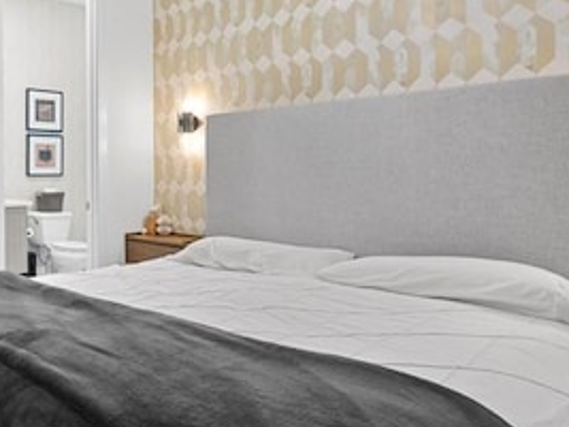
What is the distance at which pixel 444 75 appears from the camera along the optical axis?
3.23m

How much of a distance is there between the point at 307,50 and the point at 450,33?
2.56 feet

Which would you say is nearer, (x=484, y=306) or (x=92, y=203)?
(x=484, y=306)

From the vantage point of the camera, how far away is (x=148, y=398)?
1288mm

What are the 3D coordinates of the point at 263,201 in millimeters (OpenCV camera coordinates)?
(-144, -72, 3645)

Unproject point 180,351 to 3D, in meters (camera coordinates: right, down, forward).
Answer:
(-0.27, 0.34, 1.59)

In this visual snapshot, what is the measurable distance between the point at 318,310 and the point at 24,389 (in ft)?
3.93

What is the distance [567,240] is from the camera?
9.20 ft

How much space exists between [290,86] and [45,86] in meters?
3.36

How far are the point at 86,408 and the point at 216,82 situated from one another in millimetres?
3074

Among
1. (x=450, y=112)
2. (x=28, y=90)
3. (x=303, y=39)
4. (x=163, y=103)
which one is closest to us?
(x=450, y=112)

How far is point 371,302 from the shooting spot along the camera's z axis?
8.38 ft

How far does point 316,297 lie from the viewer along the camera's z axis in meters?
2.59

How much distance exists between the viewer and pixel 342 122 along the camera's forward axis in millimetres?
3361

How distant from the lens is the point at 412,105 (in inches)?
124

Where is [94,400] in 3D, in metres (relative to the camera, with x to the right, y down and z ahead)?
(-0.39, 0.38, 1.28)

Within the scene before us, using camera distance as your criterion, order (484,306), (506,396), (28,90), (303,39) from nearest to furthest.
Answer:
1. (506,396)
2. (484,306)
3. (303,39)
4. (28,90)

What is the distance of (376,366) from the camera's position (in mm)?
1622

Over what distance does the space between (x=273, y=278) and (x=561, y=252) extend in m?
1.12

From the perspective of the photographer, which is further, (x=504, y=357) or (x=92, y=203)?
(x=92, y=203)

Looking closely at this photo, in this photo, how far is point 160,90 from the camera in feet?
14.4

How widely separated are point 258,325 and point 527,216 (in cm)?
134

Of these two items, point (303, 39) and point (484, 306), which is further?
point (303, 39)
